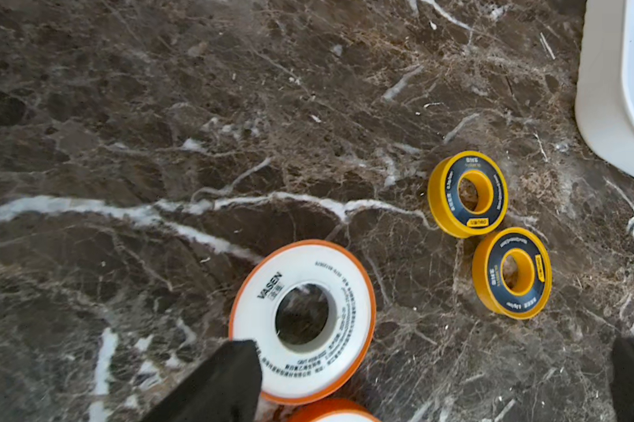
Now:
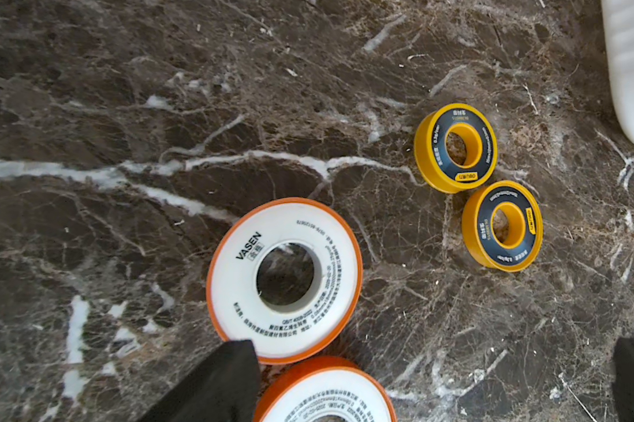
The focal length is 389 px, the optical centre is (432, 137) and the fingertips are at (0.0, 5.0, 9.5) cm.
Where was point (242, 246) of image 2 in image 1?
[263, 285]
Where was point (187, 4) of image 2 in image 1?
[225, 55]
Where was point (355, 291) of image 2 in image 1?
[368, 334]
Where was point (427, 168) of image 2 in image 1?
[440, 212]
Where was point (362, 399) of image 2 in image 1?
out of view
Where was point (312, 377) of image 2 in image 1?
[323, 420]
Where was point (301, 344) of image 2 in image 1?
[314, 385]
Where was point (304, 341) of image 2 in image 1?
[317, 382]
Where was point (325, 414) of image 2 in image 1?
out of view
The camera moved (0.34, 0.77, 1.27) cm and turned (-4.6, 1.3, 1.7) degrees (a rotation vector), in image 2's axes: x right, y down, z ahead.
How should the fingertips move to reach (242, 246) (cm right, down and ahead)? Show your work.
In image 1: (263, 285)
Lens distortion: small
With the camera's turn undone = (263, 285) rotated by (4.6, -1.3, -1.7) degrees = (261, 256)
Disparity in x = 261 - 242 = 19 px
Pixels from centre = 261 - 432 = -171 px
Depth = (focal length * move right - pixels from centre * move ahead) / disparity = (389 * 0.34 - (-171) * 1.27) / 19 = (132.26 - (-217.17)) / 19 = 349.43 / 19 = 18.4 cm
Right of the camera: about -9.0 cm
Down from the camera: about 4.8 cm
Offset = (right, down, depth) - fingertips = (-9.0, 4.8, 18.4) - (0.0, 5.0, 9.5) = (-9.0, -0.2, 8.9) cm
Is that point where the fingertips would close? no
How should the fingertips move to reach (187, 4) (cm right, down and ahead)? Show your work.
In image 1: (225, 55)
Lens distortion: small, but non-square pixels can throw off triangulation
Depth by eye: about 21.7 cm
Right of the camera: about -13.7 cm
Down from the camera: about -7.0 cm
Offset = (right, down, depth) - fingertips = (-13.7, -7.0, 21.7) - (0.0, 5.0, 9.5) = (-13.7, -12.0, 12.2) cm
Is that point where the fingertips would close? no
